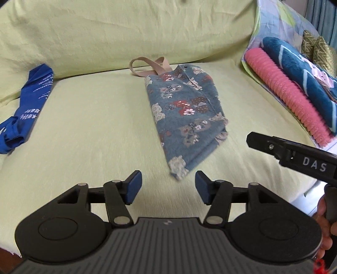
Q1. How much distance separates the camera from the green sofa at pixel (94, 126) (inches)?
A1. 12.9 in.

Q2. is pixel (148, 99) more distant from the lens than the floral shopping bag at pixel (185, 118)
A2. Yes.

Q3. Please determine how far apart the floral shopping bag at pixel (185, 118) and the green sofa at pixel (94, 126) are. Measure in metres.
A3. 0.201 m.

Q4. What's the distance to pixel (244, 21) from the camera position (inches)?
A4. 18.1 in.

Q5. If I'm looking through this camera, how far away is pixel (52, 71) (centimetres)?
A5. 42.5 cm.

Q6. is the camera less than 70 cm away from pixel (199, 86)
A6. Yes.

